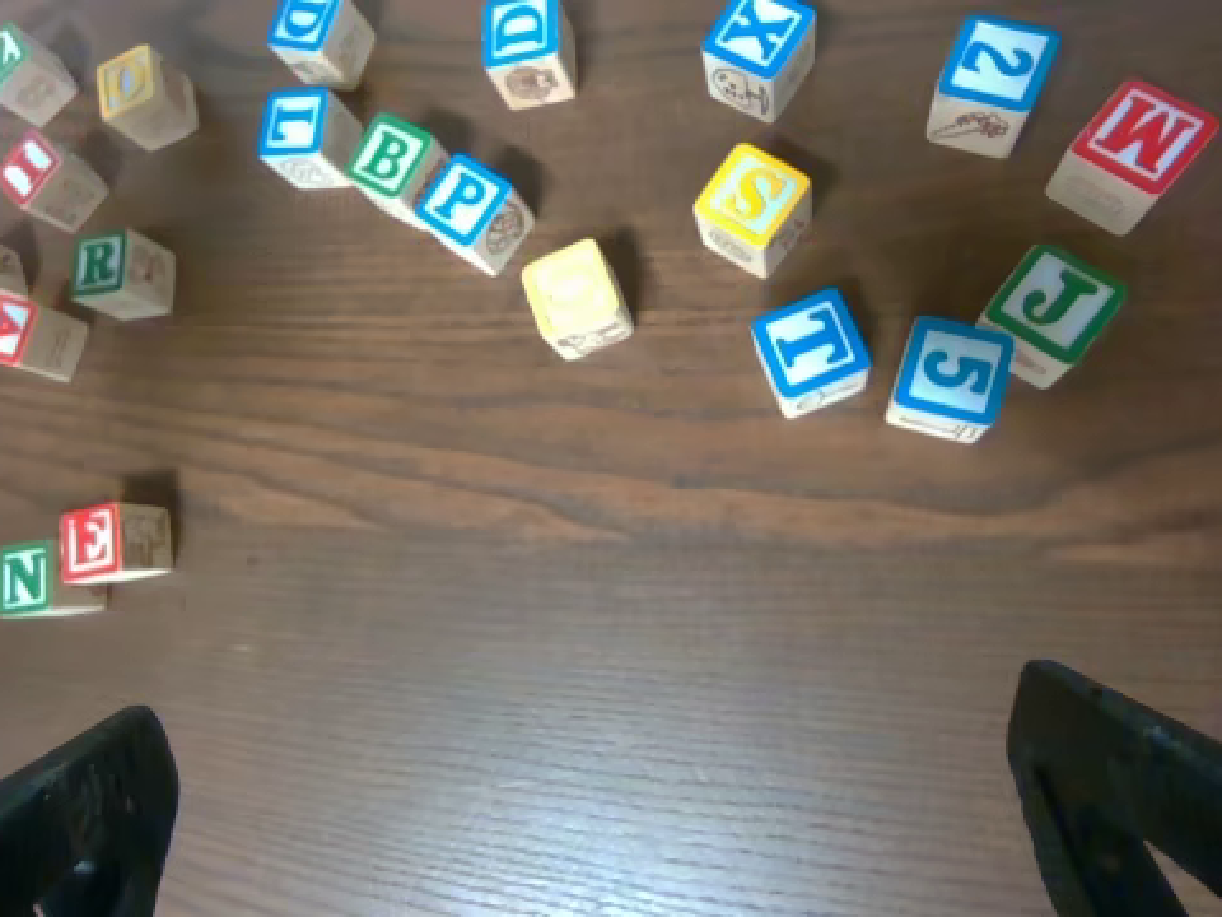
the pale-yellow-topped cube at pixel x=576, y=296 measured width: 3.2 centimetres.
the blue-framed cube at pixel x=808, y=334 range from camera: 26.9 centimetres.
